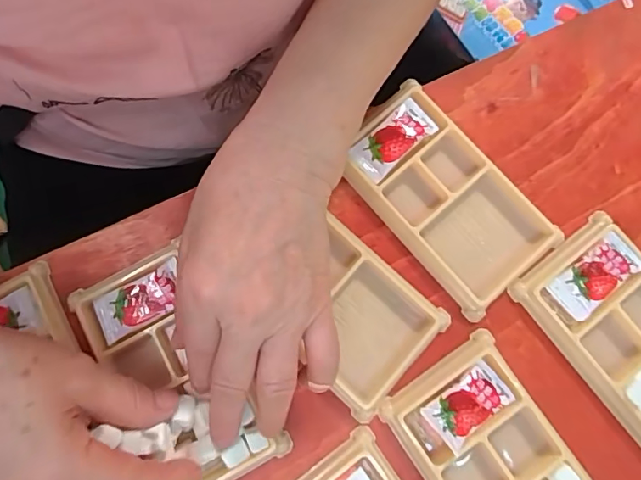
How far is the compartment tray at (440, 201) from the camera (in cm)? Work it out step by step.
Edges: (368, 120), (520, 276)
Actual size ≈ 13.7 cm
Apparent size = √((520 - 368)² + (276 - 120)²) = 218 px
Focal length ≈ 490 px
Depth = focal length × actual size / apparent size = 490 × 13.7 / 218 = 30.8 cm
